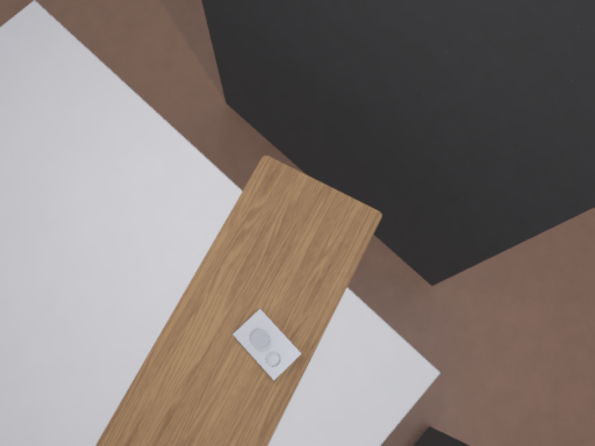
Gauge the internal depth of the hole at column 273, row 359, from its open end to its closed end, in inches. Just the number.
0.4

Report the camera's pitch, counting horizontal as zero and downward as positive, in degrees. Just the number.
76

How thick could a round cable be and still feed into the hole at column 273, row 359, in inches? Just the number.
0.9

